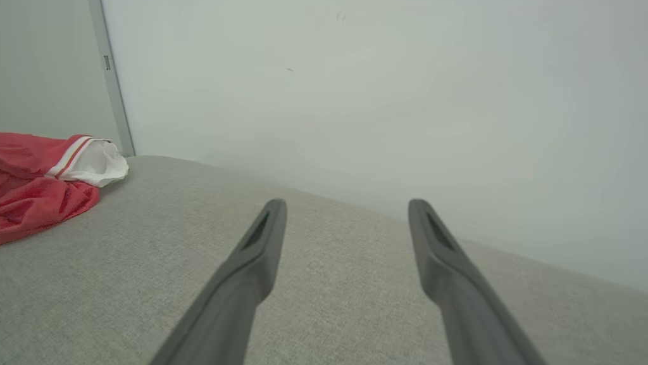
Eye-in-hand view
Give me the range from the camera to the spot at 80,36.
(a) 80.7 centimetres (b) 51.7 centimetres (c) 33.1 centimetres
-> (a) 80.7 centimetres
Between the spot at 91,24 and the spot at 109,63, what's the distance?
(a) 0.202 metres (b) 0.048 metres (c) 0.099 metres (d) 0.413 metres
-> (c) 0.099 metres
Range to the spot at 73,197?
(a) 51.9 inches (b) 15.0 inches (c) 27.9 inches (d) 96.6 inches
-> (b) 15.0 inches
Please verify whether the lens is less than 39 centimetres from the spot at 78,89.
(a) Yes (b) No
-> (b) No
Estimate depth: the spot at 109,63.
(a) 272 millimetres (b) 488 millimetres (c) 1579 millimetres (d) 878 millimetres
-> (d) 878 millimetres
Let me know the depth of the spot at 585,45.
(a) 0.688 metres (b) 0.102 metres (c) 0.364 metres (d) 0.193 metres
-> (c) 0.364 metres
